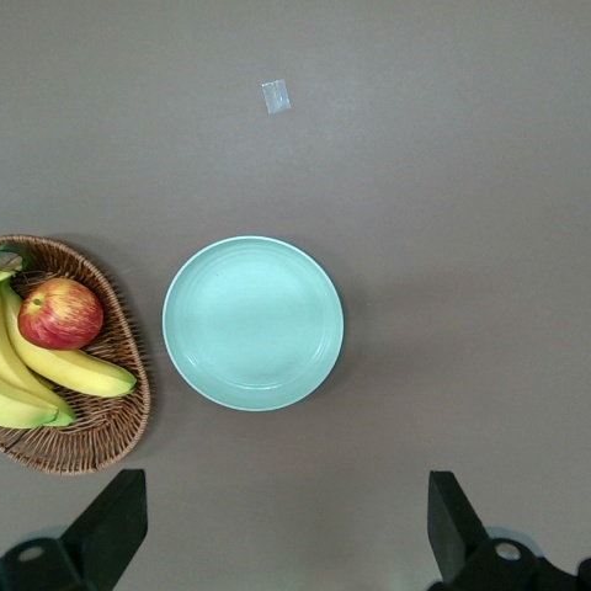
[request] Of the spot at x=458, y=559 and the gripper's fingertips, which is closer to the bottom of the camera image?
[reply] The spot at x=458, y=559 is closer to the bottom edge than the gripper's fingertips.
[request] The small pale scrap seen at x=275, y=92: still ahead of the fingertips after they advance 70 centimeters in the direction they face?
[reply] no
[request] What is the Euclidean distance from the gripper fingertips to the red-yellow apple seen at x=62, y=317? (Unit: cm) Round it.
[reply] The gap is 39 centimeters.
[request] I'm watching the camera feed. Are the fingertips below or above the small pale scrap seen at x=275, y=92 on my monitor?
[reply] In the picture, the fingertips are below the small pale scrap seen at x=275, y=92.
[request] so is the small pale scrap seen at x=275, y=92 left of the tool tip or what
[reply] yes
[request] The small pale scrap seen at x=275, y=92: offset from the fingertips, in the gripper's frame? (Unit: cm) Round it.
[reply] It's 4 centimeters left, 25 centimeters up and 35 centimeters forward.
